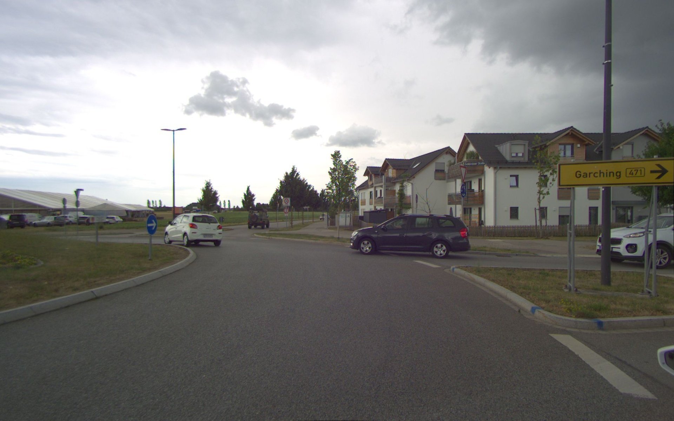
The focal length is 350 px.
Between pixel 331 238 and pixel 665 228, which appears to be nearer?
pixel 665 228

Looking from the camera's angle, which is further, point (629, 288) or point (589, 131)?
point (589, 131)

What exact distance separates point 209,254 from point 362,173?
5065 centimetres

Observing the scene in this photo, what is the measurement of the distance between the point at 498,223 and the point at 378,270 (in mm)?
22969

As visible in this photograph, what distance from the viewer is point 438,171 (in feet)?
148

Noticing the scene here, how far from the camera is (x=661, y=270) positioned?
9330 mm

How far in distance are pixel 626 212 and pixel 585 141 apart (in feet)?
25.1

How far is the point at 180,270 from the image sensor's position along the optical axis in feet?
27.4

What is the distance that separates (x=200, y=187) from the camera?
46.1 m

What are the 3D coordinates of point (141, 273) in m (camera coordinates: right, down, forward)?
(-4.20, 1.24, 7.34)

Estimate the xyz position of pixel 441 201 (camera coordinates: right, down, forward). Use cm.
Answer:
(1344, -145, 4544)

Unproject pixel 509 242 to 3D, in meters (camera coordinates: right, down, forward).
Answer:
(9.26, 1.57, 18.80)

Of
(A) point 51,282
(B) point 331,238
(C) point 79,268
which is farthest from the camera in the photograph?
(B) point 331,238

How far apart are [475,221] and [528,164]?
6.99 m

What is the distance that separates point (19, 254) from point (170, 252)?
4.02m

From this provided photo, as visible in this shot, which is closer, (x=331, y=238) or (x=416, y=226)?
(x=416, y=226)

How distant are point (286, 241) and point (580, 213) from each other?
29.2m

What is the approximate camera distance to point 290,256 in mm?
11317

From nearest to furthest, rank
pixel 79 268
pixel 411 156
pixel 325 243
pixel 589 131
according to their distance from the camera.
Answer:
pixel 79 268, pixel 325 243, pixel 589 131, pixel 411 156

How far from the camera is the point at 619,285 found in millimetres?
6455

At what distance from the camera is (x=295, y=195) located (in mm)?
38676

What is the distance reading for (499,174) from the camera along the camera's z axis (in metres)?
32.3

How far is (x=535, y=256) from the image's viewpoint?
41.5 ft
